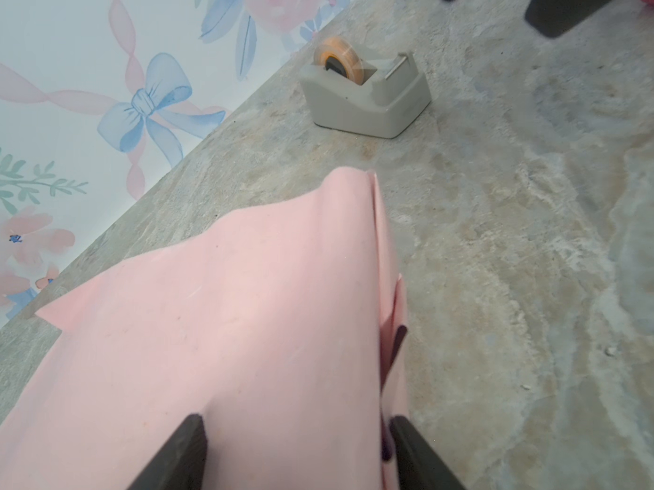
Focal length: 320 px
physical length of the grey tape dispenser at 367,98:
12.0 centimetres.
